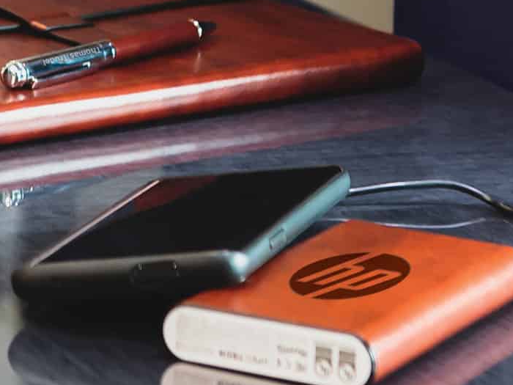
Q: How do point (369, 169) and the orange power bank compare, which is closer to the camera?
A: The orange power bank
Q: Estimate the distance between the camera and the black smartphone.
A: 33.0 inches
Q: Can you tell how far the leather notebook at (25, 17) is from the camera?
A: 40.9 inches
Q: is point (204, 225) closer than 70 inches to the camera
True or false?
A: True
